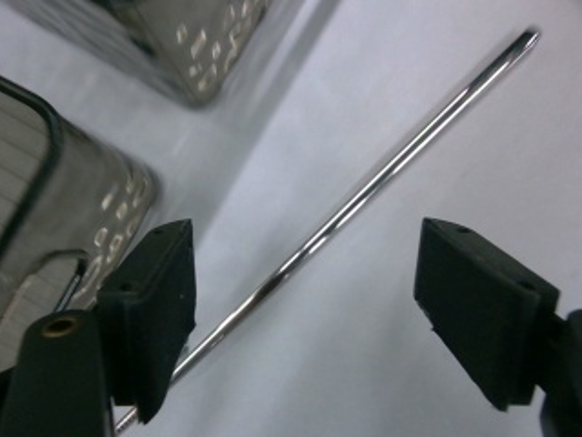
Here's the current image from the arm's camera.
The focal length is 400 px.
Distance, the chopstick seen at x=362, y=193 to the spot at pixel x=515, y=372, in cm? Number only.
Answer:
9.5
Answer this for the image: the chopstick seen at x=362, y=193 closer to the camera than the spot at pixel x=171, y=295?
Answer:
No.
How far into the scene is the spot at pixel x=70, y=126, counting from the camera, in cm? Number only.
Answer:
9.1
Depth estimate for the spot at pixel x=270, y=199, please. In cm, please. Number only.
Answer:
15.9
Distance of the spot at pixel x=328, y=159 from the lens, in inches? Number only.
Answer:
6.3
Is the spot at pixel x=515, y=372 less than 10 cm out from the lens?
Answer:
Yes.
